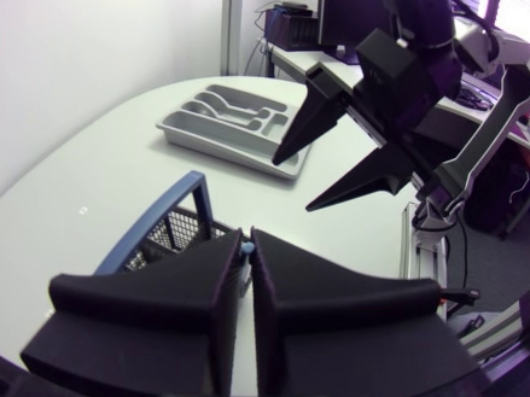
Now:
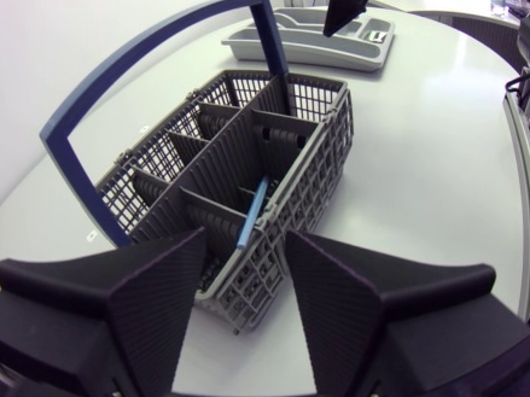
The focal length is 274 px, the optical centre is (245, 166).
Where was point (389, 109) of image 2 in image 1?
[295, 223]
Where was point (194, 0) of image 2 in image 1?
[136, 58]
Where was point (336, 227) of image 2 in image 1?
[241, 330]
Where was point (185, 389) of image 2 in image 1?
out of view
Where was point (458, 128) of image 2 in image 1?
[351, 244]
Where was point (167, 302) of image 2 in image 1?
on the gripper
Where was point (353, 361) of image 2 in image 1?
on the gripper
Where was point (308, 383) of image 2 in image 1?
out of view
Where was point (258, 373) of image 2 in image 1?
out of view
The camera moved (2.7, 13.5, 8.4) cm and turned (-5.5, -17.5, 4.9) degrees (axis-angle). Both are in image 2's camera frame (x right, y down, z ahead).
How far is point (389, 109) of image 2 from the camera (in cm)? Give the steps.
Match in image 1: (295, 223)
Lens distortion: too large to triangulate
Depth by eye ≈ 37.4 cm
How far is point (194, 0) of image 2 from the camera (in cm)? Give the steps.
Match in image 1: (136, 58)
Lens distortion: too large to triangulate
Depth by eye ≈ 81.7 cm
